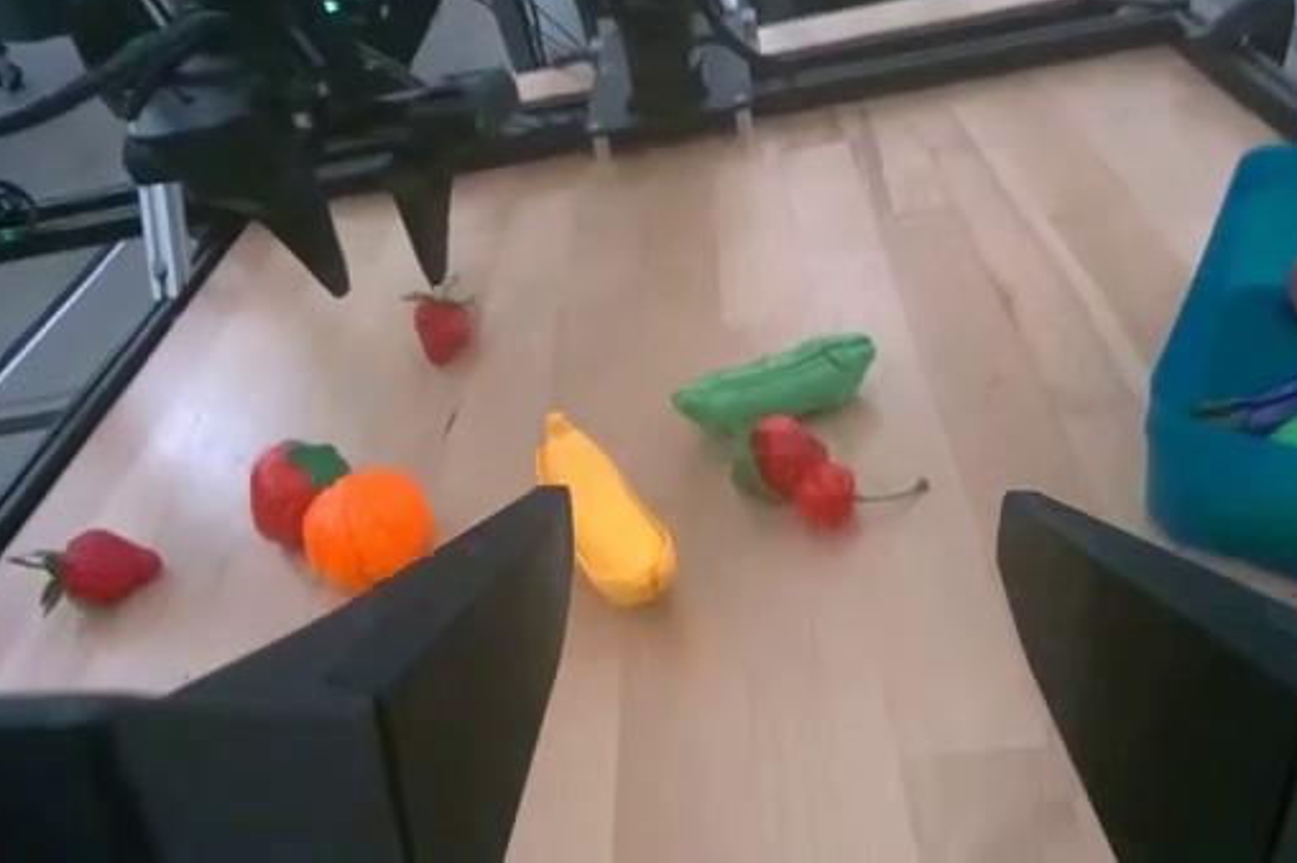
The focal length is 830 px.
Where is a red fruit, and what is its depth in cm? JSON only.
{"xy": [297, 468], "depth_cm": 37.0}
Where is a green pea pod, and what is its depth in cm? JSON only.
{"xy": [802, 381], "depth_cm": 37.4}
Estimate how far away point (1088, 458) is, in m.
0.344
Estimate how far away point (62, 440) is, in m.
0.485
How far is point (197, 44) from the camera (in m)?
0.336
